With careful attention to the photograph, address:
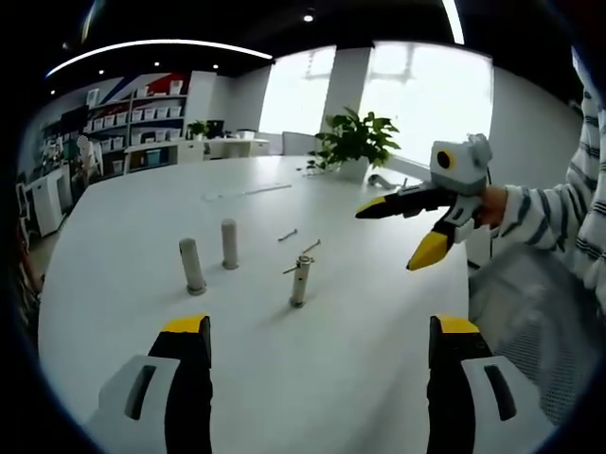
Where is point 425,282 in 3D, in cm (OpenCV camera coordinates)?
(18.4, 8.5, 29.6)

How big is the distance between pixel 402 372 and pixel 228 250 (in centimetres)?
24.8

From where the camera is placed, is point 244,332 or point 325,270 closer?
point 244,332

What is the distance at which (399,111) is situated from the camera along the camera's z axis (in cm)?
213.3

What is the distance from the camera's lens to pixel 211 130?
297.6cm

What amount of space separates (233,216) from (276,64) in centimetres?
475.2

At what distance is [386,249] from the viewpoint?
0.38 m

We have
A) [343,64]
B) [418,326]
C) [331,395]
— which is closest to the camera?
[331,395]

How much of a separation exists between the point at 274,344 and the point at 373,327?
0.11 metres

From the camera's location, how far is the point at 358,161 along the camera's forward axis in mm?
917

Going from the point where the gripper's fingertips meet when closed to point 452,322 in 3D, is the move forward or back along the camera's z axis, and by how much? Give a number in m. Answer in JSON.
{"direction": "back", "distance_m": 0.035}

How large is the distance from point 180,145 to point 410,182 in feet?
9.17

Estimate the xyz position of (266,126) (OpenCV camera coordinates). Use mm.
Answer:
(-1093, -2311, 3865)

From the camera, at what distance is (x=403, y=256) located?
36.1cm

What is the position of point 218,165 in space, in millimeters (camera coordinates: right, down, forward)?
(-467, -318, 835)

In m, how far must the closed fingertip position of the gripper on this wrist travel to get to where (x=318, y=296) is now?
0.12

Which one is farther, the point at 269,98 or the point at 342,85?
the point at 269,98

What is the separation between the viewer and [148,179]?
54.1 centimetres

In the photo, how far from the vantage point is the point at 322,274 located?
0.915 feet

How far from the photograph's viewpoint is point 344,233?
1.340 ft

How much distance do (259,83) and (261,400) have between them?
17.286 ft

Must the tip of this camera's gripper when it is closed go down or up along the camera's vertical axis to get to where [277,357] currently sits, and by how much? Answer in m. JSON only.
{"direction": "down", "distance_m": 0.057}

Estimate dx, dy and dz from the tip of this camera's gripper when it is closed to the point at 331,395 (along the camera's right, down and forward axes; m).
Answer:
(0.009, 0.081, 0.013)

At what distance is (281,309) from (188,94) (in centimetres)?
569.1

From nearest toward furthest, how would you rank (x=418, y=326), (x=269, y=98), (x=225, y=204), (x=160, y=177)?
1. (x=418, y=326)
2. (x=225, y=204)
3. (x=160, y=177)
4. (x=269, y=98)

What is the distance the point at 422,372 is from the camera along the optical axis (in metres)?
0.15

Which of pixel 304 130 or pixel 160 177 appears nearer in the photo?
pixel 160 177
